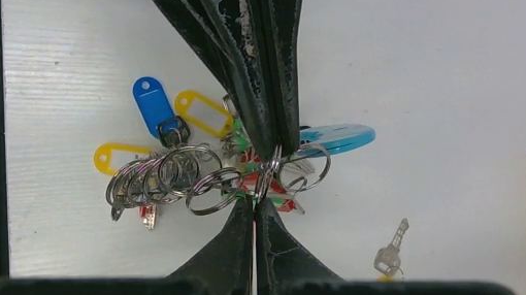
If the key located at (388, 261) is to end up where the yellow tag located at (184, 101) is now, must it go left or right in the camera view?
left
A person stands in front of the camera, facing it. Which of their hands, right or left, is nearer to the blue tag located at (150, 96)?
right
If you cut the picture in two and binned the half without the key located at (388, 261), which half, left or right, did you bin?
left
